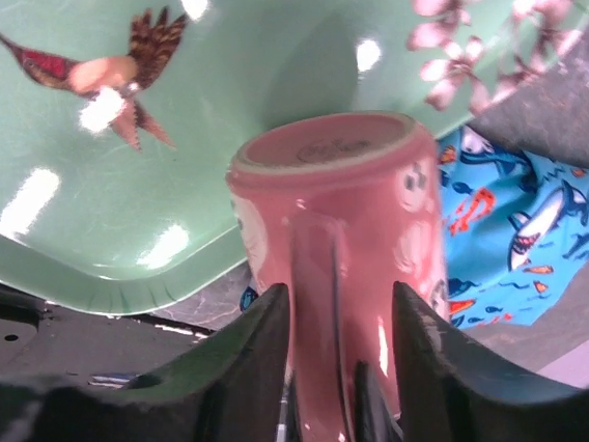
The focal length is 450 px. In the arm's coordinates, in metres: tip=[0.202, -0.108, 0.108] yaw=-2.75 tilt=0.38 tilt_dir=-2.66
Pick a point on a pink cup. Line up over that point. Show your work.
Pink cup: pixel (332, 178)
Spot straight below the gripper: (338, 288)
Offset right in the image ≈ 0.008 m
Offset up in the image ≈ 0.026 m
Image right, in the arm's axes = (cos(yaw), sin(yaw)) = (cos(-2.75), sin(-2.75)) = (-0.924, -0.382)
Image up, in the arm's axes = (-sin(yaw), cos(yaw)) = (0.382, -0.924)
Move = offset right × image right + offset up × image up = 0.008 × (-0.924, -0.382) + 0.026 × (0.382, -0.924) = (0.003, -0.027) m
Goal = tip + move = (0.202, -0.108) + (0.003, -0.027) = (0.205, -0.135) m
Length of the move = √(0.003² + (-0.027)²) = 0.027 m
Lined up before moving (within 0.02 m)? 0.027 ≥ 0.02, so no
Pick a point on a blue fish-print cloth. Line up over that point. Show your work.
Blue fish-print cloth: pixel (533, 210)
Spot straight below the gripper: (338, 288)
Offset right in the image ≈ 0.153 m
Offset up in the image ≈ -0.076 m (measured parallel to the ground, though from here the point appears above the landing spot)
Image right, in the arm's axes = (cos(yaw), sin(yaw)) = (cos(-2.75), sin(-2.75)) = (-0.924, -0.382)
Image up, in the arm's axes = (-sin(yaw), cos(yaw)) = (0.382, -0.924)
Move = offset right × image right + offset up × image up = 0.153 × (-0.924, -0.382) + (-0.076) × (0.382, -0.924) = (-0.170, 0.012) m
Goal = tip + move = (0.202, -0.108) + (-0.170, 0.012) = (0.032, -0.096) m
Length of the move = √((-0.170)² + 0.012²) = 0.170 m
Lined up before moving (within 0.02 m)? 0.170 ≥ 0.02, so no
